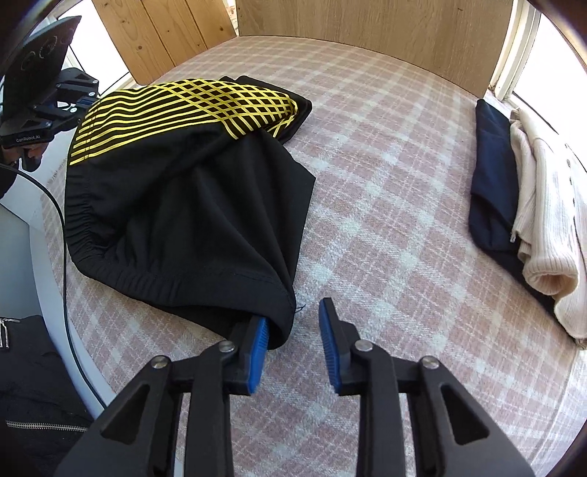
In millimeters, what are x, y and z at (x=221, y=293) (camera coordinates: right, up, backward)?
(-39, -26, -115)

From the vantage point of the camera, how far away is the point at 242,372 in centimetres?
6.7

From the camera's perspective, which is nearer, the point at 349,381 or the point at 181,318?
the point at 349,381

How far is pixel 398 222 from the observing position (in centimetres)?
15.3

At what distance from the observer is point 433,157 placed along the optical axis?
17.1 centimetres

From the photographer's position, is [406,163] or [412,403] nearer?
[412,403]

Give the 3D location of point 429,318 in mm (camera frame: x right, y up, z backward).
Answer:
(92, -50, -126)

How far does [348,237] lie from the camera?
0.502 feet

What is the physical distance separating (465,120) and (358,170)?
7.41 inches

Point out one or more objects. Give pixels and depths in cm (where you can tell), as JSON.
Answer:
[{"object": "shorts", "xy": [191, 206], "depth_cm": 15.0}, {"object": "navy garment", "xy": [492, 173]}]

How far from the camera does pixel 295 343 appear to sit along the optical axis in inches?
5.19

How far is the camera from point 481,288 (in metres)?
0.127

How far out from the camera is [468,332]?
11.7 centimetres

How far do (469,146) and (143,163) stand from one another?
314mm

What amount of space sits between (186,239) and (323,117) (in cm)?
16.9

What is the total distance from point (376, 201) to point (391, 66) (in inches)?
10.22

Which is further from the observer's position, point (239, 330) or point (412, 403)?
point (239, 330)

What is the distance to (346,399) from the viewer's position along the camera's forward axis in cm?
11.5
